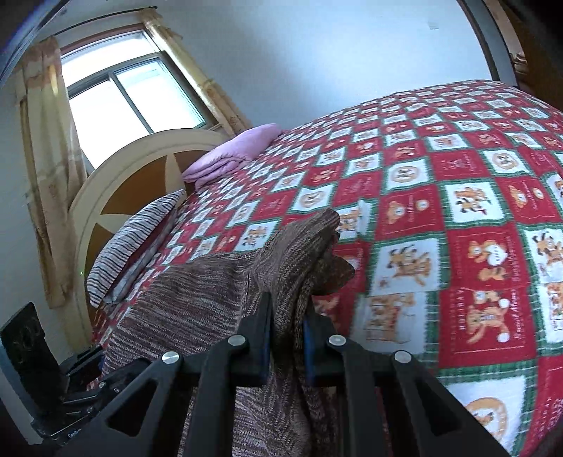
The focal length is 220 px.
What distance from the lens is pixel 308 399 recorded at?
79 mm

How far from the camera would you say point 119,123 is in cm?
100.9

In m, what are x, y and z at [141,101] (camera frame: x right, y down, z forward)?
(-1.067, -1.058, 1.094)

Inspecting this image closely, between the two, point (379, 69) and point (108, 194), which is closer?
point (108, 194)

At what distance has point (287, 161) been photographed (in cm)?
69.6

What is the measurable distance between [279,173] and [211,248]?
304mm

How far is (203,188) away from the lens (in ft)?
3.844

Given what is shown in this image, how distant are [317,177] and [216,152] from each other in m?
0.817

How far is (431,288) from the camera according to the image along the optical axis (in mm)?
163

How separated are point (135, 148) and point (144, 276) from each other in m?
0.869

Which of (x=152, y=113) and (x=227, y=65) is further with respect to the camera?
(x=227, y=65)

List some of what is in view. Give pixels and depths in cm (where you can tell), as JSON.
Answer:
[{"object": "brown knit garment", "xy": [197, 292], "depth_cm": 17.6}, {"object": "window", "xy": [127, 95]}, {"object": "bedspread", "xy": [457, 218], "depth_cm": 19.1}, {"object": "pink blanket", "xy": [232, 155], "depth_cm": 98.3}, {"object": "headboard", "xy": [116, 190], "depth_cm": 90.6}, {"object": "striped pillow", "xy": [134, 239], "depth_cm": 68.8}]

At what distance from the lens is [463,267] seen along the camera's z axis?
153 millimetres

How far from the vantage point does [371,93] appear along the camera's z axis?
146.1 centimetres

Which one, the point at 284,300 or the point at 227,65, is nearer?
the point at 284,300

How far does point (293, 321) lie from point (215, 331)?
8.7cm

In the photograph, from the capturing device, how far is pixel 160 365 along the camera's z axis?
0.189 feet

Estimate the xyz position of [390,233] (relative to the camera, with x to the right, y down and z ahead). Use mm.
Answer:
(133, -11, 246)
